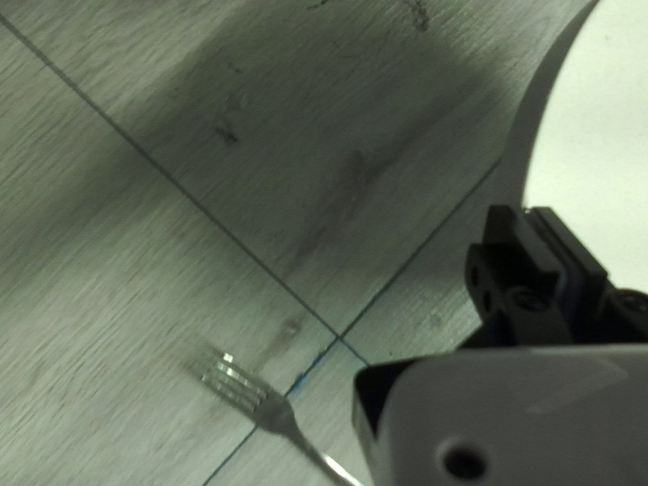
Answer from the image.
1. How far would I have to move to get from the plate @ (644, 172) to the spot at pixel (369, 284) in a straight line? Measure in centimeters. A rough figure will do. Answer in JSON.
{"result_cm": 15}
2. Work out whether the spot at pixel (74, 462) or the spot at pixel (617, 258) is the more distant one. Answer in JSON.
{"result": "spot at pixel (74, 462)"}
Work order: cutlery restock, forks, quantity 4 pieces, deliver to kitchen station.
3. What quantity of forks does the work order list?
The work order lists 4 pieces.
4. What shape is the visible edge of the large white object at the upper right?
Its visible edge is curved, like part of a circle.
5. Please give distance of the spot at pixel (182, 80) from the spot at pixel (74, 462). Measure in centimeters. A rough figure will do. Answer in JSON.
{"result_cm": 22}
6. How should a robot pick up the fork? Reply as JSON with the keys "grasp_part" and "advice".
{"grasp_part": "handle", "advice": "Grip the narrow handle firmly and keep the tines pointed away from people."}
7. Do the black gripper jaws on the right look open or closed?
The gripper jaws look closed, with the two black fingers close together.
8. Tell me which of the plate @ (644, 172) and the spot at pixel (604, 463) is more distant from the lens. Answer in JSON.
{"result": "plate @ (644, 172)"}
